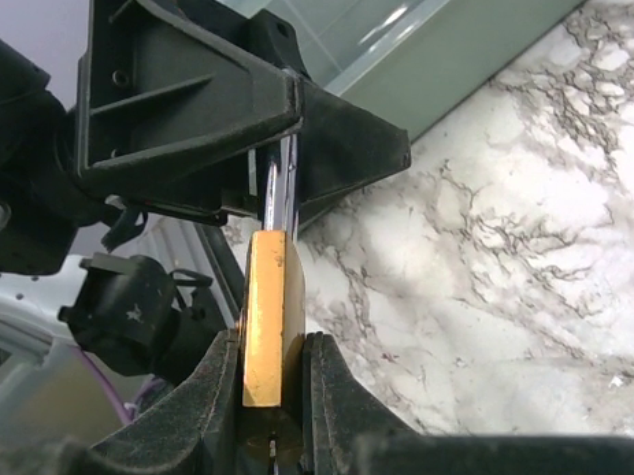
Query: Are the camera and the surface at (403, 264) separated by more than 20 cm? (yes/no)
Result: Yes
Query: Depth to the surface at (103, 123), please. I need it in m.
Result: 0.183 m
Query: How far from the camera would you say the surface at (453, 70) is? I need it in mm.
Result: 474 mm
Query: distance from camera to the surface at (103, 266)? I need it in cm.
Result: 43.2 cm
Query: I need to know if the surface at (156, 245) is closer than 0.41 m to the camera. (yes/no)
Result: No
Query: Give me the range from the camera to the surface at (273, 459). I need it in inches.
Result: 4.7 in
